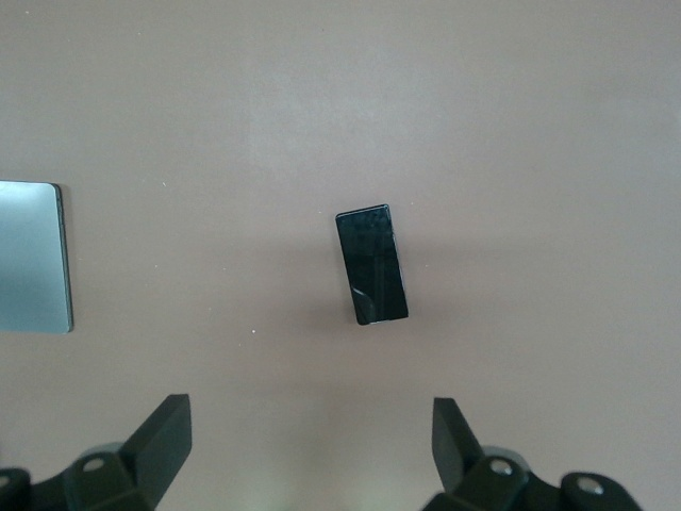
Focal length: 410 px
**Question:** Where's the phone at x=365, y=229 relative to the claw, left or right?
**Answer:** Right.

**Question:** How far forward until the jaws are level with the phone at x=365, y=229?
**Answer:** 391 millimeters.

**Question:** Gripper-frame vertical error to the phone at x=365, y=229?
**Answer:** Up 52 millimeters.

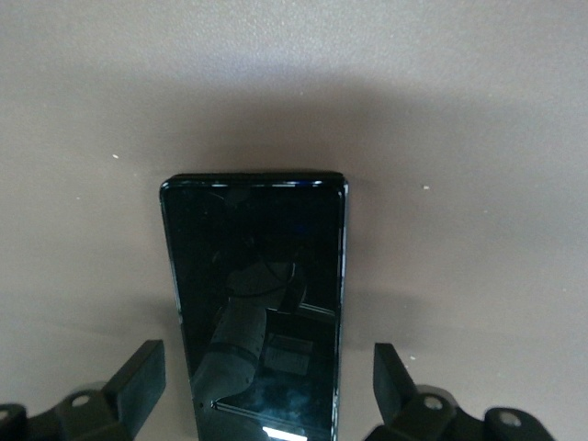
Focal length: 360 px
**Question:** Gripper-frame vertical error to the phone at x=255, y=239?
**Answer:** Up 55 millimeters.

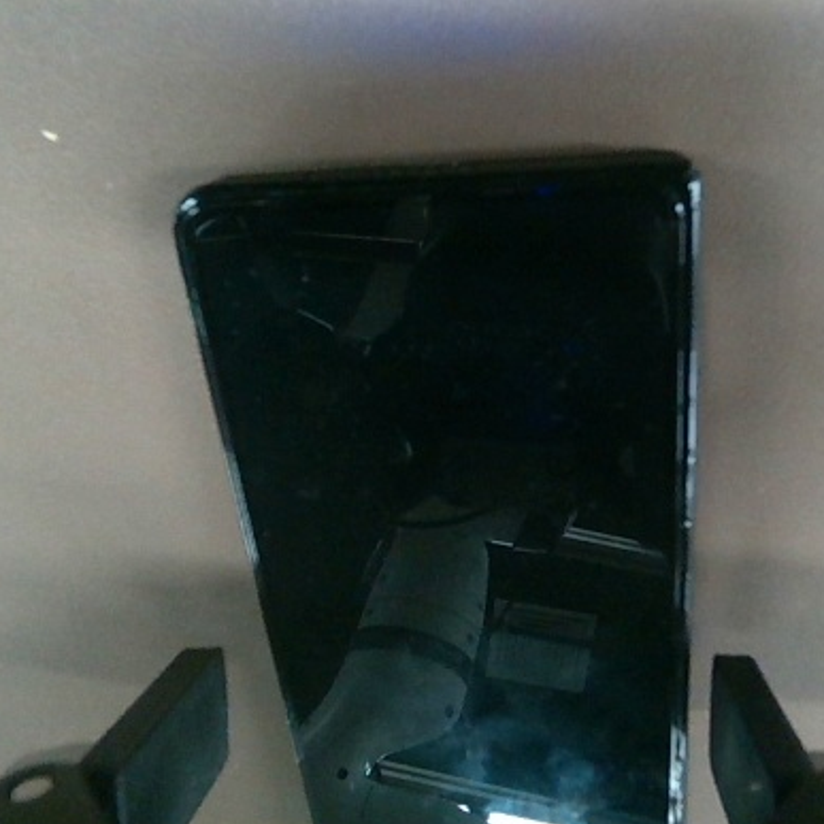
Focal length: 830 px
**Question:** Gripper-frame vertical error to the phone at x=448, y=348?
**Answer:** Up 68 millimeters.

